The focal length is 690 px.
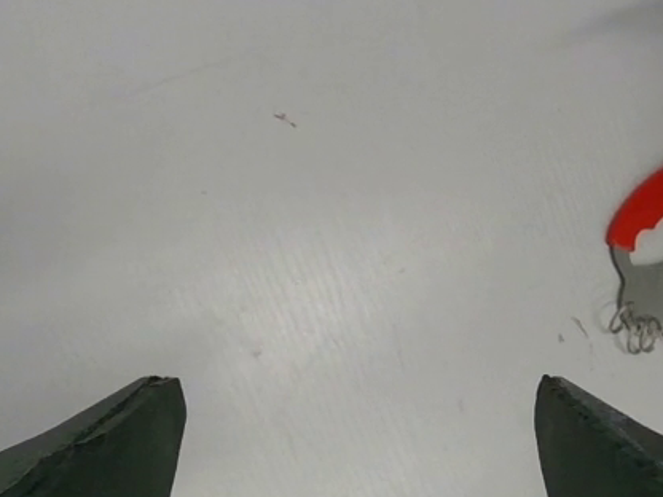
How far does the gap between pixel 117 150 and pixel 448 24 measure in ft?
0.65

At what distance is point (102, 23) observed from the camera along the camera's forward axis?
34.3 cm

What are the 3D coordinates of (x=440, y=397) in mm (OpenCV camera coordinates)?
(61, 83, 378)

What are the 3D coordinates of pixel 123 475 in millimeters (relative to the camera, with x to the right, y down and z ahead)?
(-34, 38, 113)

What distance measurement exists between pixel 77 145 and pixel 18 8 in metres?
0.07

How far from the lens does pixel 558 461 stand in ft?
0.41

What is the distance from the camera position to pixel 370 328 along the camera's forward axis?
36.9 centimetres

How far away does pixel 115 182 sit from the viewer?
0.34m

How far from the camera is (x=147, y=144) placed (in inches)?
13.52

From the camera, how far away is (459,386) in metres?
0.38

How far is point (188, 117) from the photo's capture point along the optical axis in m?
0.35

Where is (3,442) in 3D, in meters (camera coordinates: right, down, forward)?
(-0.147, 0.087, 0.310)

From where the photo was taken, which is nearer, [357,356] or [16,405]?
[16,405]

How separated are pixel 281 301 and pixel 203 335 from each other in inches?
1.68

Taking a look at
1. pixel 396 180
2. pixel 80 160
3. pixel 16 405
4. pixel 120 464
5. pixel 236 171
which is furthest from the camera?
pixel 396 180

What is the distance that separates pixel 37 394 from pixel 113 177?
4.19 inches

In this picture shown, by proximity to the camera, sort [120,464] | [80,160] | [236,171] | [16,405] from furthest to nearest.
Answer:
[236,171], [80,160], [16,405], [120,464]

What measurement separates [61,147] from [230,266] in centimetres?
9.5

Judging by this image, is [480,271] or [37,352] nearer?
[37,352]

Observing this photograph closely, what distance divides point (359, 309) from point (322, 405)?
0.177 feet

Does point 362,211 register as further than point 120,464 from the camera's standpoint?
Yes

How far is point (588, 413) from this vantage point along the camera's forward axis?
113mm

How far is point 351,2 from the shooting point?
1.262 feet
